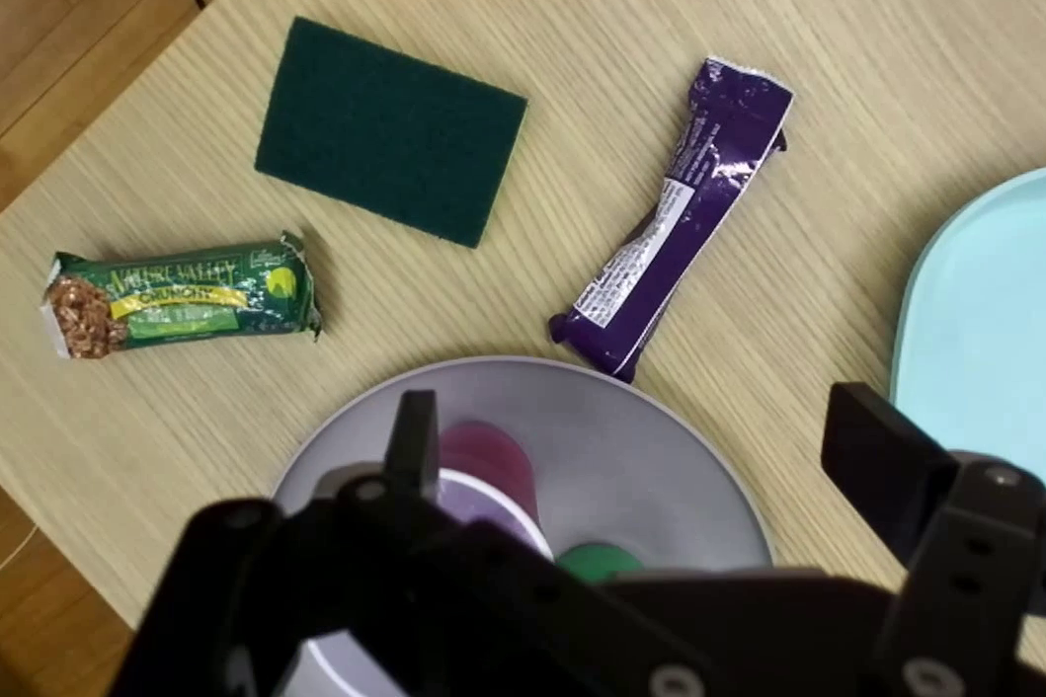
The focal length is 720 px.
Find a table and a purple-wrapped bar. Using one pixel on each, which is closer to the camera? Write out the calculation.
Table: pixel (831, 272), depth ≈ 33.0 cm
Purple-wrapped bar: pixel (697, 204), depth ≈ 29.8 cm
Comparison: 29.8 < 33.0
Answer: purple-wrapped bar
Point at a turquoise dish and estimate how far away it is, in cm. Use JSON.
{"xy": [1024, 313], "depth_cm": 32.3}
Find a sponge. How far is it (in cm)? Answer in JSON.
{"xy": [392, 133], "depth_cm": 31.9}
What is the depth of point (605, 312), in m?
0.320
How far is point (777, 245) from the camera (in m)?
0.330
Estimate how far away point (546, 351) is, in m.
0.349
